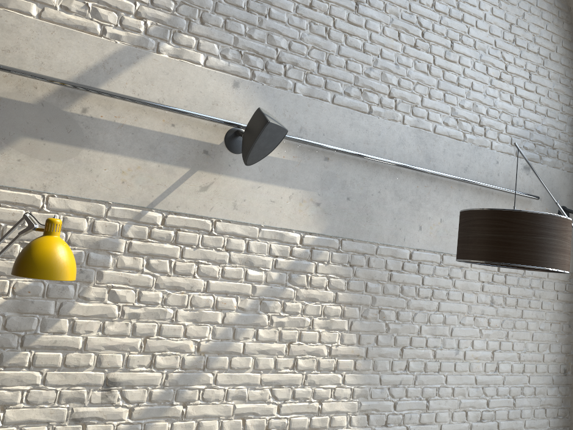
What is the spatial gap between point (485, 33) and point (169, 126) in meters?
2.49

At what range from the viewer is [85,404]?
254cm

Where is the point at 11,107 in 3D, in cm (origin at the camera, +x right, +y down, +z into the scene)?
(-123, -48, 239)

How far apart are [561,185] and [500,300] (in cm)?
111

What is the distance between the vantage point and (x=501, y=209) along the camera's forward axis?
266 centimetres

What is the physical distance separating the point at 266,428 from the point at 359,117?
6.10ft

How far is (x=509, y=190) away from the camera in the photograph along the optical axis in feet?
12.6

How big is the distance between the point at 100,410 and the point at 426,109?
261 centimetres

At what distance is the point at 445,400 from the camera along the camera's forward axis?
11.8ft

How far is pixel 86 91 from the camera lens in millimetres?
2499

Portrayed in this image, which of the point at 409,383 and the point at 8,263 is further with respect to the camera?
the point at 409,383

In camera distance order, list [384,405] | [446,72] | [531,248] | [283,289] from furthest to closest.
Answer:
[446,72] → [384,405] → [283,289] → [531,248]

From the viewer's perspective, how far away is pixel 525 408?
397 centimetres

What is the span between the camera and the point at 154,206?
8.83ft

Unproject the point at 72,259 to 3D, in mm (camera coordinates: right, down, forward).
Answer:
(-720, 148, 1838)

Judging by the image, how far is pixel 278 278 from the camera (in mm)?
3019

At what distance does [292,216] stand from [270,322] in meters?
0.60

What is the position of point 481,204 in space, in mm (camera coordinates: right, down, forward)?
(1368, -76, 3787)

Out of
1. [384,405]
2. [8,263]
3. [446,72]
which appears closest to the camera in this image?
[8,263]

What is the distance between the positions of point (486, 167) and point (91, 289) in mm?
2736

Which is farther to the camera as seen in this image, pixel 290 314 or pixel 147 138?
pixel 290 314

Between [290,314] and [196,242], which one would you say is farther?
[290,314]

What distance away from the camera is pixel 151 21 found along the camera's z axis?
270 centimetres
